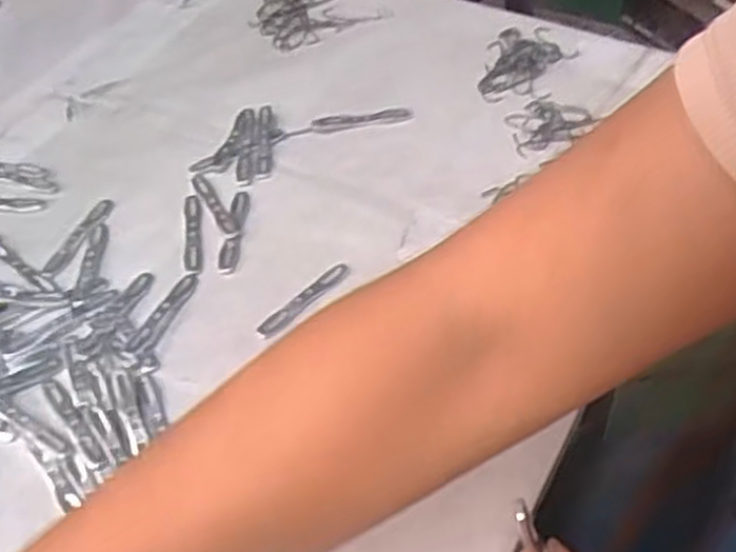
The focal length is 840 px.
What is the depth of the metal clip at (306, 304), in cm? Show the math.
Edge pixels: (260, 336), (349, 266)
Actual span ≈ 6.6 cm
Span in pixels = √((349 - 260)² + (336 - 266)²) = 113 px
Distance = focal length · actual span / span in pixels = 840 · 6.6 / 113 = 49.1 cm
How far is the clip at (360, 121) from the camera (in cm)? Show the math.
Edge pixels: (308, 128), (411, 113)
Actual span ≈ 7.3 cm
Span in pixels = √((411 - 308)² + (128 - 113)²) = 104 px
Distance = focal length · actual span / span in pixels = 840 · 7.3 / 104 = 59.0 cm
